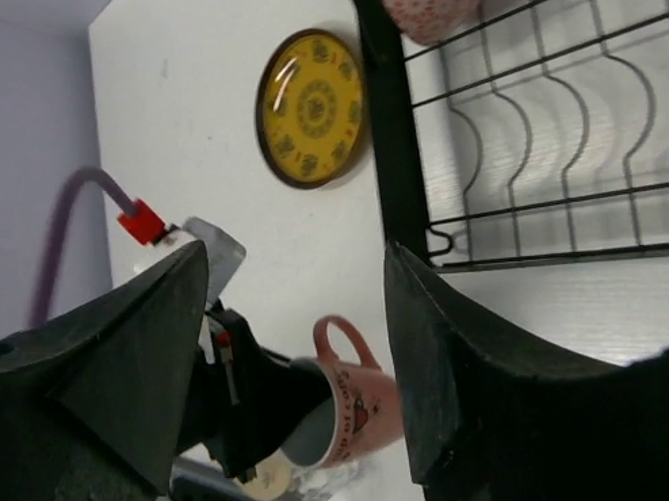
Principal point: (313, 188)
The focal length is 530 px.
### Using the camera's axis convention (x forward, y right, z down), give the vector in centimetres that goes from the gripper's fingertips to the mug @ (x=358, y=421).
(18.8, 3.4, 13.0)

